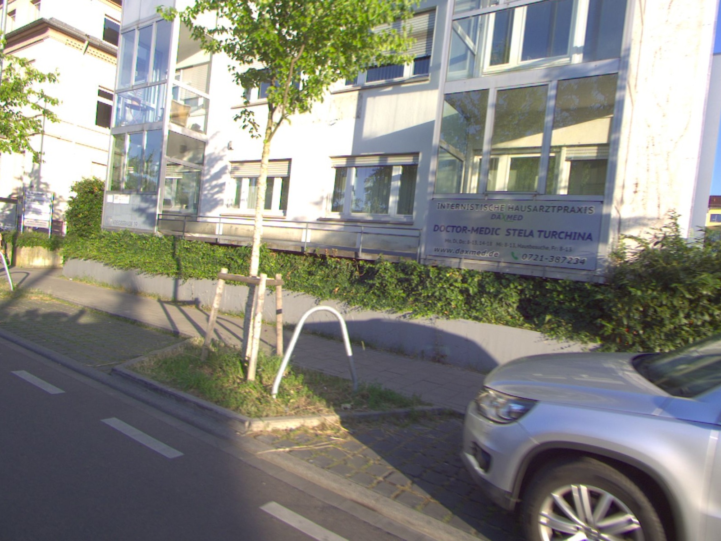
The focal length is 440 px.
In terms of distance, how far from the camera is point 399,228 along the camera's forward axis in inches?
384

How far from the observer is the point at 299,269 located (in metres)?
9.54

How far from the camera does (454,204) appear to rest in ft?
24.7

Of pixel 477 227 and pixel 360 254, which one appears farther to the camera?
pixel 360 254

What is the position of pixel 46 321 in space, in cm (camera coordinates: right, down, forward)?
(-535, 85, 793)

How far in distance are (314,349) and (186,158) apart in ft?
32.3

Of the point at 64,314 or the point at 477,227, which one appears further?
the point at 64,314

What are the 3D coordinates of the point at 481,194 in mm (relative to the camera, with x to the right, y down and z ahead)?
(2002, -1203, 7253)

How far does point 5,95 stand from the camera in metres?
10.6

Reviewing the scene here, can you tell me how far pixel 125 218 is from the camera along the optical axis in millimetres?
13702

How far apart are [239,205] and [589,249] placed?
33.7 ft

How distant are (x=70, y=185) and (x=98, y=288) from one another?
1177 cm

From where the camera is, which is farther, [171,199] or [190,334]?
[171,199]

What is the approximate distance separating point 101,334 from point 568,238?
734 cm

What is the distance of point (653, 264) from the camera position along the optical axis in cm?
609

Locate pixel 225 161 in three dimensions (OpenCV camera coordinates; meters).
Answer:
(-3.90, -3.06, 13.35)

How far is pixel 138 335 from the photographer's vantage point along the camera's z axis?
7.44 meters

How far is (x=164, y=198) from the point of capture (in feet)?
42.7

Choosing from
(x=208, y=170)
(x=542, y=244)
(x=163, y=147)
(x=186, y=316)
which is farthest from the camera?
(x=208, y=170)

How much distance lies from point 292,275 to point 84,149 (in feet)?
59.4

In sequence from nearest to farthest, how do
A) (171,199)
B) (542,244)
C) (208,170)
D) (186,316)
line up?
(542,244), (186,316), (208,170), (171,199)

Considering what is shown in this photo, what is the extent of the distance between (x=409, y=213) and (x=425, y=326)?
12.1 ft

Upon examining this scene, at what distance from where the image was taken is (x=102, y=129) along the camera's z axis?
22.9 meters
